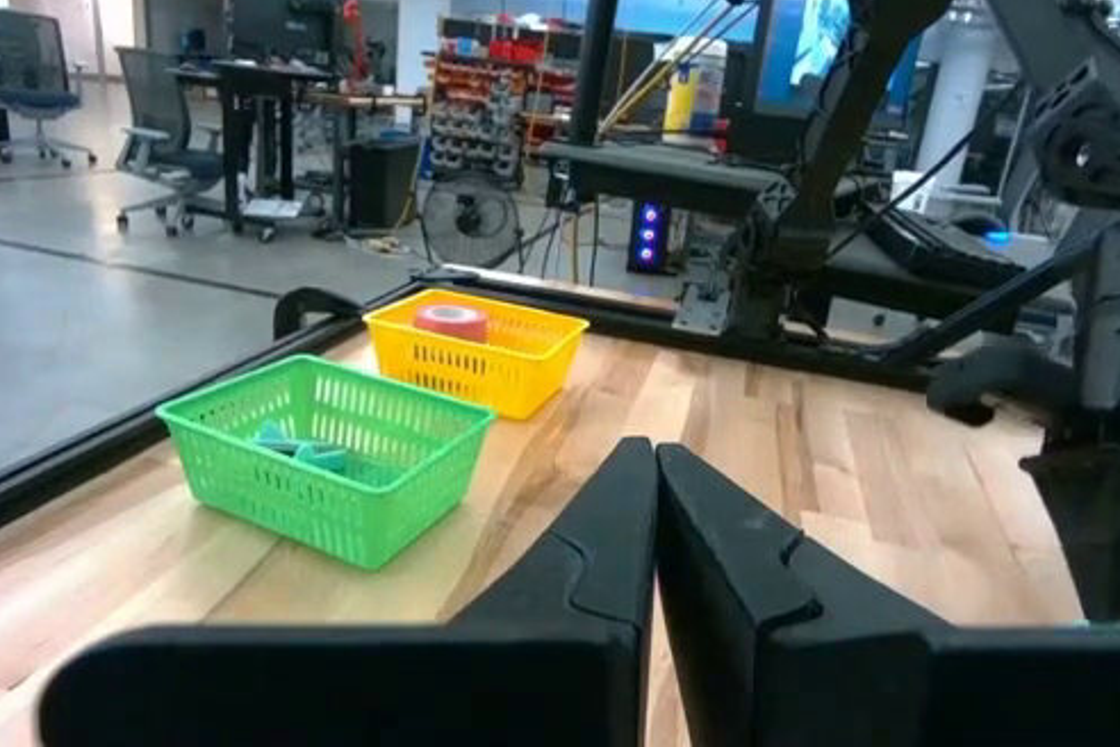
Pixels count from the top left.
<question>What depth does the camera see the red roll at pixel (456, 322) at in m? Reply in plain English.</question>
<answer>The depth of the red roll at pixel (456, 322) is 0.668m.</answer>
<question>how wide would u say the green basket at pixel (406, 429) is
(in m) Reply in plain English.</question>
<answer>The span of the green basket at pixel (406, 429) from edge to edge is 0.188m.</answer>
<question>Tell me how far into the scene the green basket at pixel (406, 429) sits, measured from the camera. (in m) Reply in plain English.</question>
<answer>Measured from the camera, the green basket at pixel (406, 429) is 0.521m away.</answer>
